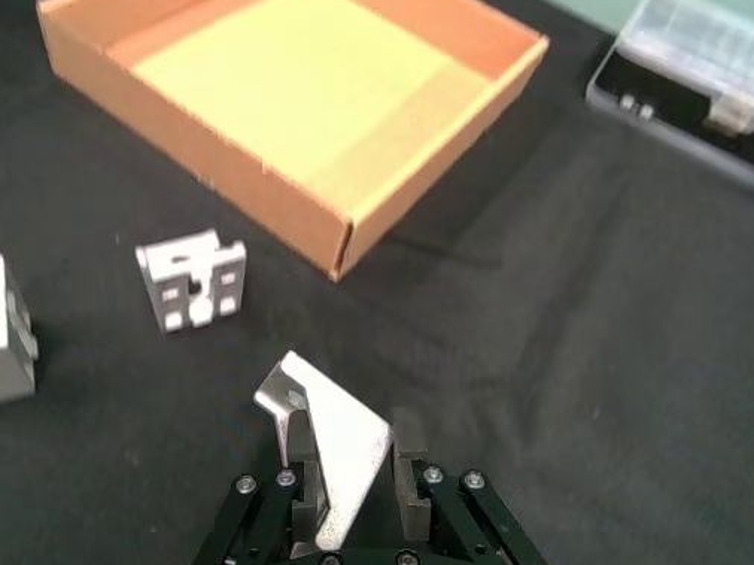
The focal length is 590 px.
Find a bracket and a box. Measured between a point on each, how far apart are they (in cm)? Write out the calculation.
Bracket: pixel (192, 275), depth ≈ 21.0 cm
Box: pixel (304, 69), depth ≈ 35.2 cm
Gap across the image ≈ 11.8 cm
Depth gap = 35.2 - 21.0 = 14.2 cm
Total distance = √(gap across the image² + depth gap²) = √(11.8² + 14.2²) = 18.5 cm
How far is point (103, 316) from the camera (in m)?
0.235
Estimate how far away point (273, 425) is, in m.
0.218
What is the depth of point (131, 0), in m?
0.332
